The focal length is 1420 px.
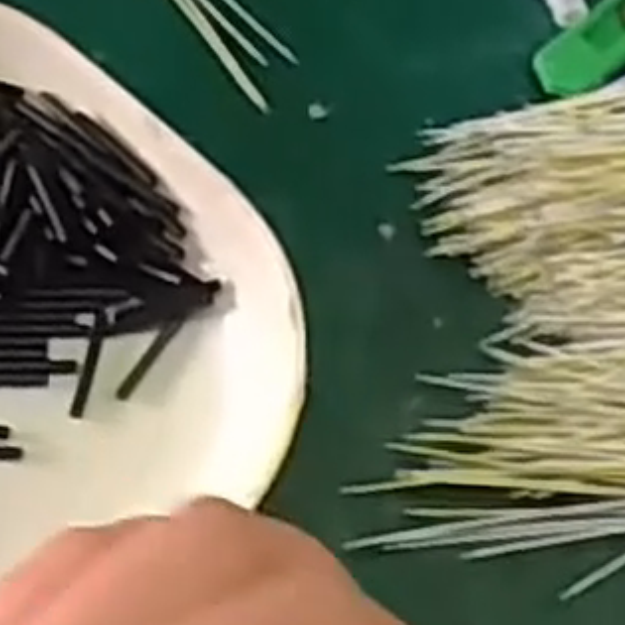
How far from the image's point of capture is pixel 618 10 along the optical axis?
0.28m

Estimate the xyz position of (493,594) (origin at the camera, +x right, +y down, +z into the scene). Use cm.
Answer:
(2.9, 4.5, 23.0)

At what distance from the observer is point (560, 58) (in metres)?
0.27

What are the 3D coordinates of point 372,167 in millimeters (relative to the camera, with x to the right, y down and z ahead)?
(11, -28, 270)

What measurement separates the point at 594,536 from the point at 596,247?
5.0 centimetres

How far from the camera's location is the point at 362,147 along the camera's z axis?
0.895ft

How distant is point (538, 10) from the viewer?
0.922 feet

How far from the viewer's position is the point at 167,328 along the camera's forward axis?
0.825 feet

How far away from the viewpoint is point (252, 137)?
274mm

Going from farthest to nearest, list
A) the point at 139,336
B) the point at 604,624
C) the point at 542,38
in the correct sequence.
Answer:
the point at 542,38 > the point at 139,336 > the point at 604,624

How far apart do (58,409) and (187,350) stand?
0.03m

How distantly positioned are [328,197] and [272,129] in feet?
0.06

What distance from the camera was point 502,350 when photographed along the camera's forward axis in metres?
0.25

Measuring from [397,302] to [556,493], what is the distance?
0.05 meters

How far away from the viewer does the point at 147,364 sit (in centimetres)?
25.0

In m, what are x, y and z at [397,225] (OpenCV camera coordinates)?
(0.016, -0.016, 0.264)

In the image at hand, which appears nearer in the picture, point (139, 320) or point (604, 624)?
point (604, 624)

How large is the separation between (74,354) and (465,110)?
89 mm

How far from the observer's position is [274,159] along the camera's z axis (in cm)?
27.2

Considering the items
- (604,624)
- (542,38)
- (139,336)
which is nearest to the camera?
(604,624)

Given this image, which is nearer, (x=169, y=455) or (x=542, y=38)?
(x=169, y=455)
